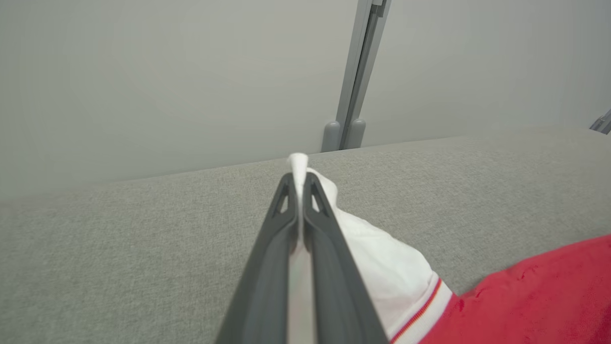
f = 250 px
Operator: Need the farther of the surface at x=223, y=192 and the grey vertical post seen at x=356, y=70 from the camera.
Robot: grey vertical post seen at x=356, y=70
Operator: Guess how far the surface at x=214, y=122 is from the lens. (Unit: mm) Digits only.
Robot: 508
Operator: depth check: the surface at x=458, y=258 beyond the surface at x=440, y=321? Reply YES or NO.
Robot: YES
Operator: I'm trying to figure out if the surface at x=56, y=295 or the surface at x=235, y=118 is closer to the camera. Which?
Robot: surface at x=56, y=295
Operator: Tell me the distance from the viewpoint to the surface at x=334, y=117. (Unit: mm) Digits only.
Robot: 560
